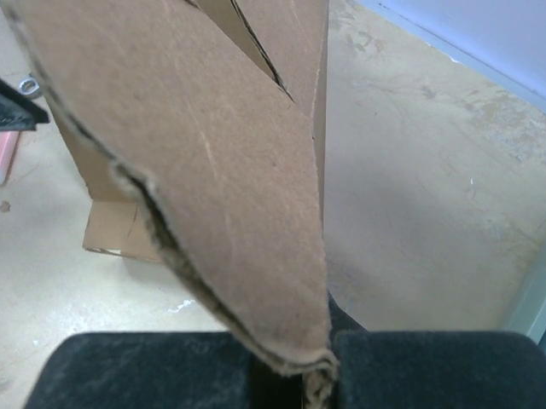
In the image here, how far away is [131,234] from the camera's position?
427mm

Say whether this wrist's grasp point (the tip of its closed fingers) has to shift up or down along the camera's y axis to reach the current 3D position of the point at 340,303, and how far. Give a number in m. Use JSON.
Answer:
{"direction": "down", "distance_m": 0.077}

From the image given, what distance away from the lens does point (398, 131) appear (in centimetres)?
45.6

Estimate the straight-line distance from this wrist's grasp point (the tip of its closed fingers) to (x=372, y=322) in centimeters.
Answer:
26.2

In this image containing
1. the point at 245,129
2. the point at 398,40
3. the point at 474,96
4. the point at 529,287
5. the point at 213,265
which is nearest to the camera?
the point at 213,265

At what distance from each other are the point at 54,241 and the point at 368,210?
37.3cm

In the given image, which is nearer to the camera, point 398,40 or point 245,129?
point 245,129

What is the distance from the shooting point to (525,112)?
1.447ft

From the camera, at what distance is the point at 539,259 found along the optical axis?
35.1 centimetres

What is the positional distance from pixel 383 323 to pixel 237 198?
348 mm

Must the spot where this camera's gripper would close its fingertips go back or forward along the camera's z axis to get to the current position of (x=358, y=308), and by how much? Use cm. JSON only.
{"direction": "forward", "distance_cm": 23.5}

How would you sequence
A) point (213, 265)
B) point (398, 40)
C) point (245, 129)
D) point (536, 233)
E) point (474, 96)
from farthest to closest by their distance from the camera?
1. point (398, 40)
2. point (474, 96)
3. point (536, 233)
4. point (245, 129)
5. point (213, 265)

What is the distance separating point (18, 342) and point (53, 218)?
142 millimetres

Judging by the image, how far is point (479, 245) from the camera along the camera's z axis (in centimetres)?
38.7

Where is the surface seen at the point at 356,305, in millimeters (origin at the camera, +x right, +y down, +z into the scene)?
(88, 107, 383)

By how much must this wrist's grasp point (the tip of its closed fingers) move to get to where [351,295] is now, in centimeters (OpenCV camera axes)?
(7.0, 6.9, 24.1)

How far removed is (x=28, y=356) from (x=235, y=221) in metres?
0.458

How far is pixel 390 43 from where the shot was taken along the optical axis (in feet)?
1.681

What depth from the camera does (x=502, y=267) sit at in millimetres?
374

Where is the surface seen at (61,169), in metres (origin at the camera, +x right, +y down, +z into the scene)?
(-0.269, -0.044, 0.504)

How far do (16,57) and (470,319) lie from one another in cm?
71.7

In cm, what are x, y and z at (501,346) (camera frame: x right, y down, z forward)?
(2.1, 1.3, 3.2)

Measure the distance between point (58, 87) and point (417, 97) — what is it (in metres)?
0.491

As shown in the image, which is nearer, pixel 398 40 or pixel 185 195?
pixel 185 195

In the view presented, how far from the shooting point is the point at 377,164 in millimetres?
443

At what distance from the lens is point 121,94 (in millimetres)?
58

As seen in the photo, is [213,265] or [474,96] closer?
[213,265]
